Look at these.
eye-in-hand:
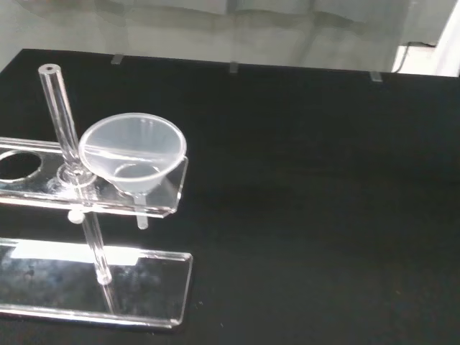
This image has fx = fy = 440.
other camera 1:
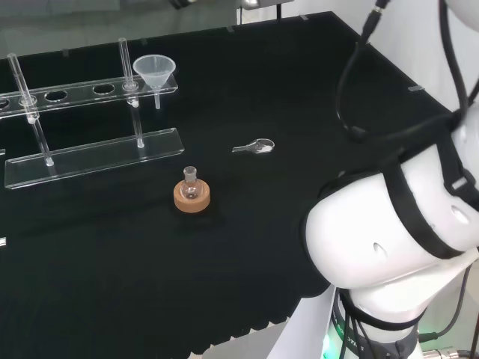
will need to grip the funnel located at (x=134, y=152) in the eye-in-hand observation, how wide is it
7.6 centimeters
